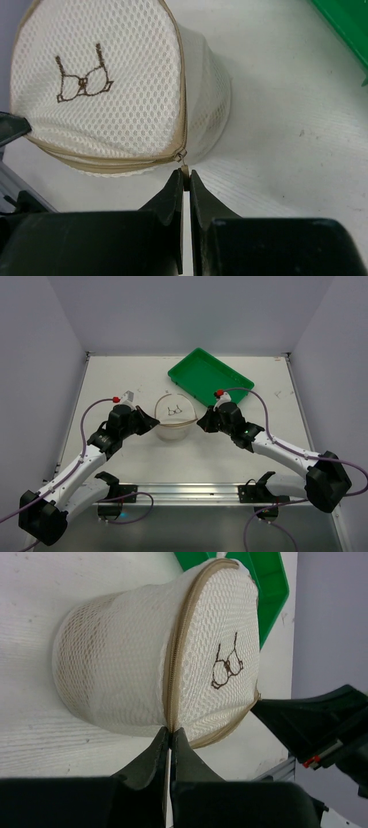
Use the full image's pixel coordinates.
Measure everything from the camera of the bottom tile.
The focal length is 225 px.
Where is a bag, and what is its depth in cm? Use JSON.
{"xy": [150, 661], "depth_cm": 13.8}
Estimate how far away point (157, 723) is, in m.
0.145
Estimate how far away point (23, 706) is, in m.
0.214
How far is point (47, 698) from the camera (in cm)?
22.9
